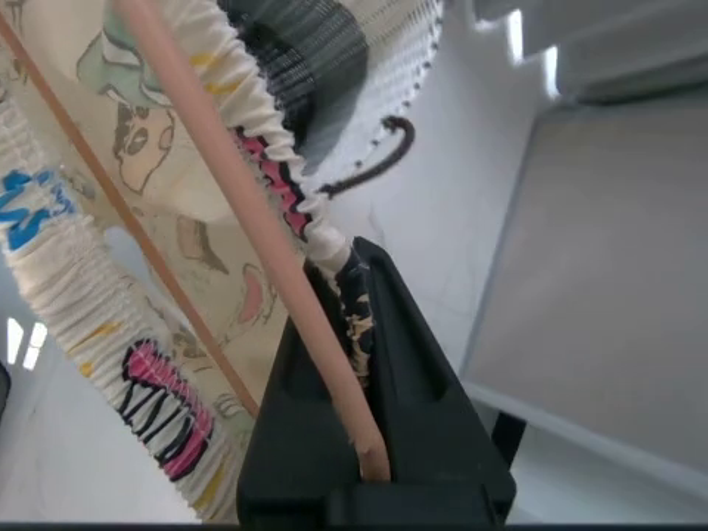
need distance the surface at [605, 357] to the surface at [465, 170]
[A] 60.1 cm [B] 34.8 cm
A
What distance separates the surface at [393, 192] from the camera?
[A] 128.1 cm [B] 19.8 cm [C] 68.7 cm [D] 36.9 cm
A
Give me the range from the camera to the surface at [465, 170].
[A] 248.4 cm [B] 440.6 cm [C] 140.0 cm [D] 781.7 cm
C
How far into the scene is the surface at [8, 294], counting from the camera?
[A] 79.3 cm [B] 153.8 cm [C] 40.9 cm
A
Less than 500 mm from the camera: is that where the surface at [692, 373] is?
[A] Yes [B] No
B
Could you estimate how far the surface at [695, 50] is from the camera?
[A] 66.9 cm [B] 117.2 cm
B
